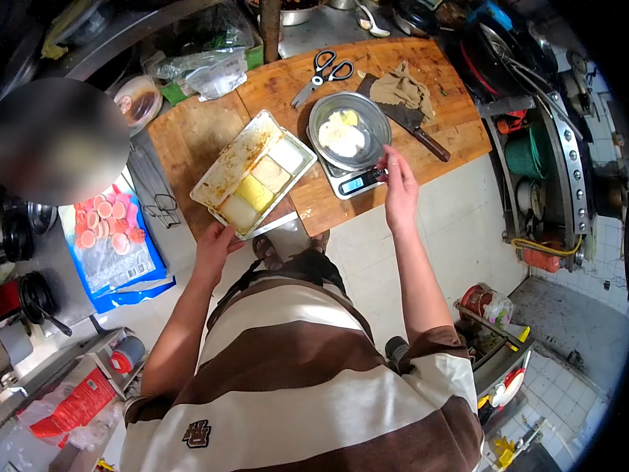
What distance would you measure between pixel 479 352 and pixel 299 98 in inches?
68.61

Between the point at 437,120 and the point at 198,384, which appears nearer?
the point at 198,384

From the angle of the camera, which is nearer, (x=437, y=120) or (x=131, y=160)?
(x=131, y=160)

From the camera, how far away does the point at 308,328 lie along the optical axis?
302 mm

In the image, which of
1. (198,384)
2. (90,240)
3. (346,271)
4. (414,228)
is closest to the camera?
(198,384)

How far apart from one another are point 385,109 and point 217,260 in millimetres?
504

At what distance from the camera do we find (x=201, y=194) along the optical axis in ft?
1.27

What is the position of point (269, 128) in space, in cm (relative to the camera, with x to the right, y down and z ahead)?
(-7.5, -19.7, 40.6)

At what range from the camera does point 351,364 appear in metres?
0.26

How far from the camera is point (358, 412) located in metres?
0.19

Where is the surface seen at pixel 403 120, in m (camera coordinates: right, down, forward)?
(0.227, -0.279, 0.515)

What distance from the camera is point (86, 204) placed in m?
0.41

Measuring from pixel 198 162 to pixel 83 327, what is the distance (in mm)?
1731

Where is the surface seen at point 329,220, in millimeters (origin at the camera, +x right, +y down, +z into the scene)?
(32, -33, 524)

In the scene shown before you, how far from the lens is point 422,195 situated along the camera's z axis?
1.36 m

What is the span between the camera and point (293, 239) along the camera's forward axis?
1.31 metres

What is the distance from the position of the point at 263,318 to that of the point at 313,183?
0.31m

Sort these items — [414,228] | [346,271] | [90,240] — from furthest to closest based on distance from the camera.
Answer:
1. [346,271]
2. [90,240]
3. [414,228]

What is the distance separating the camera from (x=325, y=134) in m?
0.47

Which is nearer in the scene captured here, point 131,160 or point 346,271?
point 131,160

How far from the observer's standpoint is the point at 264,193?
0.47m

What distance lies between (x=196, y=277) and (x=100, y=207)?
14.38 inches

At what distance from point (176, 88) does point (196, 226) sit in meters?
0.31
